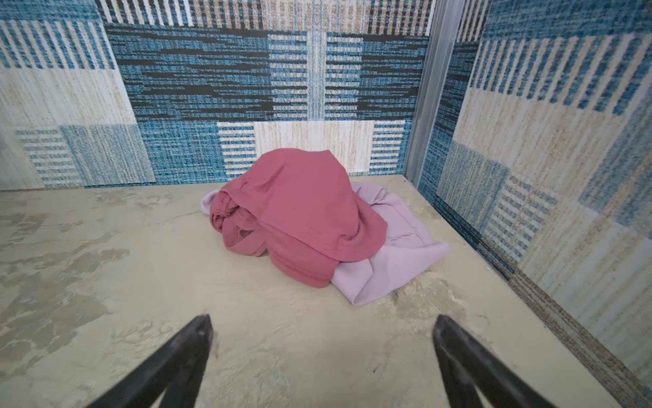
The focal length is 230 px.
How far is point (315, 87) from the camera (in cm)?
44.8
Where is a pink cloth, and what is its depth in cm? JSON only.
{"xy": [290, 210], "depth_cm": 25.2}
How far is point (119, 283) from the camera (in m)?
0.263
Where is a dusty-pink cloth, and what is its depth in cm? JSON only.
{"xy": [365, 279], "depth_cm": 25.5}
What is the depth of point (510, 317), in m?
0.243
